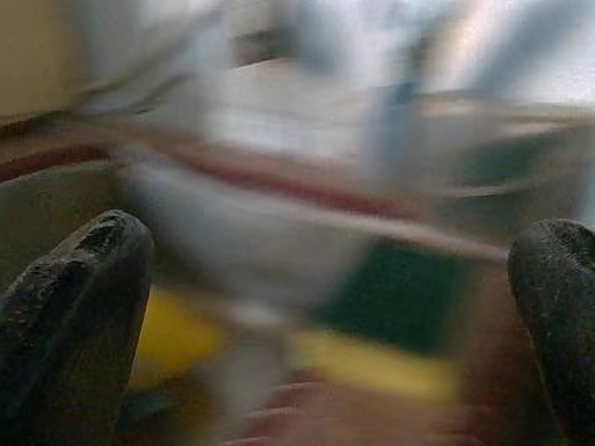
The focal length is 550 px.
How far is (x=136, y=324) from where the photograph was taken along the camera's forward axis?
0.304 feet

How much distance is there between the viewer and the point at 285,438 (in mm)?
230

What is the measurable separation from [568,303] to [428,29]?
0.319m

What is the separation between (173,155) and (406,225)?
27.1 centimetres

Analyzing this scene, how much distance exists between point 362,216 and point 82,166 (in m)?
0.314

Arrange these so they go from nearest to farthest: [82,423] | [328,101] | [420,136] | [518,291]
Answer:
[82,423] < [518,291] < [420,136] < [328,101]

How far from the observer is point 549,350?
8.7 centimetres

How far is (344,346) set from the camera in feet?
0.847

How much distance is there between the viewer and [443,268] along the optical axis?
11.91 inches

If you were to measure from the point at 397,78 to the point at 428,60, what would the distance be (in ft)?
0.081

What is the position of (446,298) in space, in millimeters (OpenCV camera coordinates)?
(75, 38, 279)

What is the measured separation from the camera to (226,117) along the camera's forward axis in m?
0.587

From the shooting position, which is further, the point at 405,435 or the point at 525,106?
the point at 525,106

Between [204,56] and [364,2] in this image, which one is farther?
[204,56]

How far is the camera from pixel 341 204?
1.471ft

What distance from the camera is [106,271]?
0.256 feet

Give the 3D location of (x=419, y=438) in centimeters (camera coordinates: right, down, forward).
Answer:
(5.0, 8.9, 23.0)

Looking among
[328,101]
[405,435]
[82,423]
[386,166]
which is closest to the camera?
[82,423]

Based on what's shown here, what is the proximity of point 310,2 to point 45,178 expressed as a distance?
31.4cm

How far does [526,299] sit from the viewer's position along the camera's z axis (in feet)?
0.311

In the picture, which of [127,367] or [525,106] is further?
[525,106]

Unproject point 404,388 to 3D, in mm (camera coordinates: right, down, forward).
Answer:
(47, 74, 247)

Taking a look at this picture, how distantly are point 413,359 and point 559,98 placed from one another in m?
0.265
